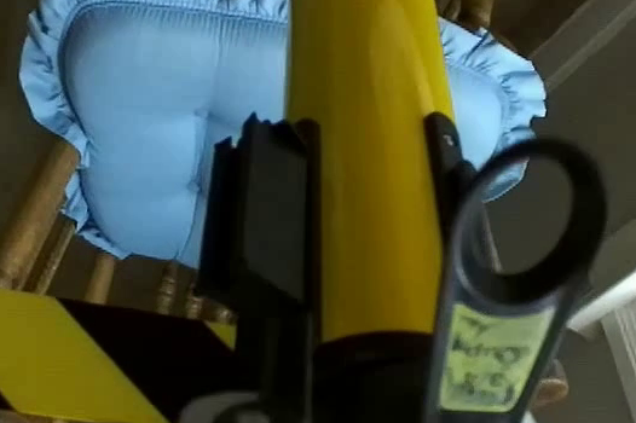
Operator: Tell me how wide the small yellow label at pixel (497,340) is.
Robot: 1.6 cm.
